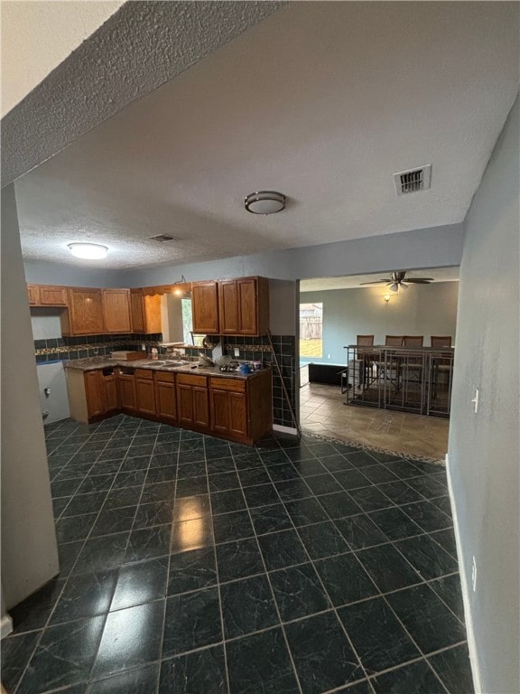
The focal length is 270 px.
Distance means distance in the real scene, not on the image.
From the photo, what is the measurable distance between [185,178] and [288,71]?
92cm

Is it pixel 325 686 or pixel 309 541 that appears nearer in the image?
pixel 325 686

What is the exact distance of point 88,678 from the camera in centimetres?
128

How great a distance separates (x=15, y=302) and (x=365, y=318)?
8.59m

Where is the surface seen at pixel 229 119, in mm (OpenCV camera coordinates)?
(-133, -998, 1200)

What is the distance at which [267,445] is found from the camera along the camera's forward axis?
358 centimetres

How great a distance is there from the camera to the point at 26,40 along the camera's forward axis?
2.33ft

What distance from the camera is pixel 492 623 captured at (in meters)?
1.05

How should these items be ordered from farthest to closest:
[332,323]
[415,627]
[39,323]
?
1. [332,323]
2. [39,323]
3. [415,627]

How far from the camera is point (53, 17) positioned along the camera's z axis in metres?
0.64

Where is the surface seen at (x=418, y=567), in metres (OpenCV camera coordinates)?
(1.05, 1.45, 1.81)

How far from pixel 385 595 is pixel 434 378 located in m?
4.82

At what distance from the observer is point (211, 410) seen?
12.3ft

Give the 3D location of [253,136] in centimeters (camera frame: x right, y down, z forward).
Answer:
(-3, -101, 132)

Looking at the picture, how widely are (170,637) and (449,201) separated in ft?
10.9

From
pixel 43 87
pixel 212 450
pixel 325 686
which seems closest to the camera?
pixel 43 87

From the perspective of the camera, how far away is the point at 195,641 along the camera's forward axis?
1.42 meters

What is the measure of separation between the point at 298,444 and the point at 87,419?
3.29m

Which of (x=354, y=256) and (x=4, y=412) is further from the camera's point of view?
(x=354, y=256)

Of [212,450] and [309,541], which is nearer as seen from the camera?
[309,541]

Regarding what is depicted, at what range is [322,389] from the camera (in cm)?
668

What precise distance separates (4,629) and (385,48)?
3105 mm

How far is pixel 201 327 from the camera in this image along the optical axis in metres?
4.11
